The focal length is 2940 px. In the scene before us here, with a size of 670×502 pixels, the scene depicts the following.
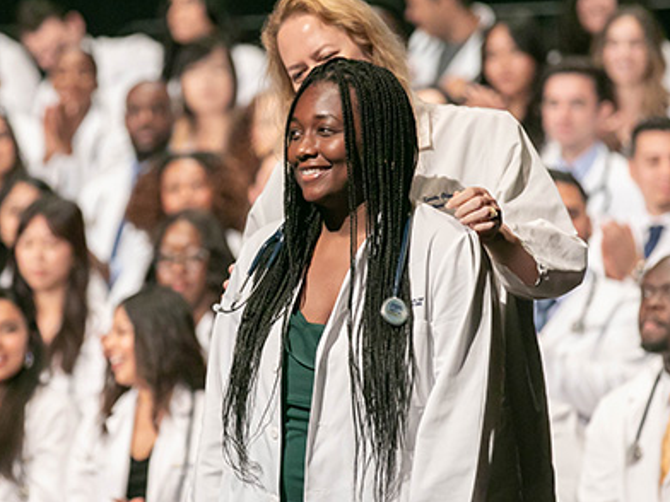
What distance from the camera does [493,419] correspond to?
4.78 metres

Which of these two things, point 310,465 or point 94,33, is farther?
point 94,33

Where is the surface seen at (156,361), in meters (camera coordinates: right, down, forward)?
(-0.70, 0.43, 11.45)

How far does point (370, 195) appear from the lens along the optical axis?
15.6 ft

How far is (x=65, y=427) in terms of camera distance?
11786 millimetres

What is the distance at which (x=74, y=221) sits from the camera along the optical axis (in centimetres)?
1344

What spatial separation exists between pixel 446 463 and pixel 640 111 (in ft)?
30.3

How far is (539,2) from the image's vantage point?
1456 cm

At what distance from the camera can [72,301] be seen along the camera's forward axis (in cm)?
1316

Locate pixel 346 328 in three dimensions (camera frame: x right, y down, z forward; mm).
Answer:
(18, 124, 4679)

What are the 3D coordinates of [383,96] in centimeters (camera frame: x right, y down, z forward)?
(8, -25, 484)

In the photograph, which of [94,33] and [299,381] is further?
[94,33]

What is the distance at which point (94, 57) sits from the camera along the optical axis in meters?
16.4

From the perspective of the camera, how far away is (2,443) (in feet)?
38.3

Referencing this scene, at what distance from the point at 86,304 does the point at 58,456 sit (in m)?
1.60

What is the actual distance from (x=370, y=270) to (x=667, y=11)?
381 inches

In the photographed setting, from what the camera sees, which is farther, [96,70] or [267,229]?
[96,70]

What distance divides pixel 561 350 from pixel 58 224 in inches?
105

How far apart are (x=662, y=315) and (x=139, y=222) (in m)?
3.63

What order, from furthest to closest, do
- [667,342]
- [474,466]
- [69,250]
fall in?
[69,250] → [667,342] → [474,466]

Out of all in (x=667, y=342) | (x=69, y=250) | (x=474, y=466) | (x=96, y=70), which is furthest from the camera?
(x=96, y=70)

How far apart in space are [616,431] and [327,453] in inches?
254

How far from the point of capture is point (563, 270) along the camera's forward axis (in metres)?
5.28
